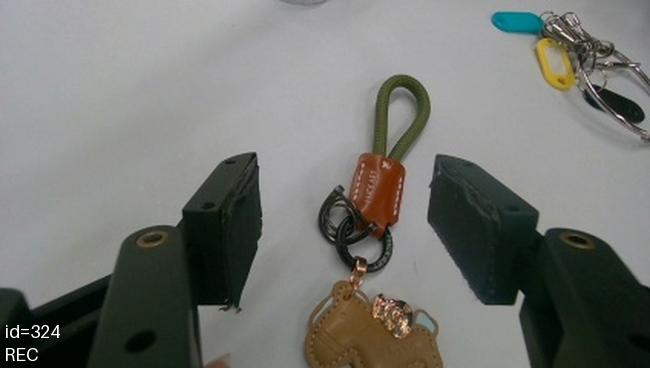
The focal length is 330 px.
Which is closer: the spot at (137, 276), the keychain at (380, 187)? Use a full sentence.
Between the keychain at (380, 187) and the spot at (137, 276), the nearer to the camera turns out to be the spot at (137, 276).

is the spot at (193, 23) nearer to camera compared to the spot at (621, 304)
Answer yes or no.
No.

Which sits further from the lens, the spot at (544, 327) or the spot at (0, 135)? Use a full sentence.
Comparing how far the spot at (0, 135) and the spot at (544, 327) are from the camera, the farther is the spot at (0, 135).

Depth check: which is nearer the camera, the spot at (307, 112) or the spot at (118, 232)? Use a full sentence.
From the camera's viewpoint, the closer of the spot at (307, 112) and the spot at (118, 232) is the spot at (118, 232).

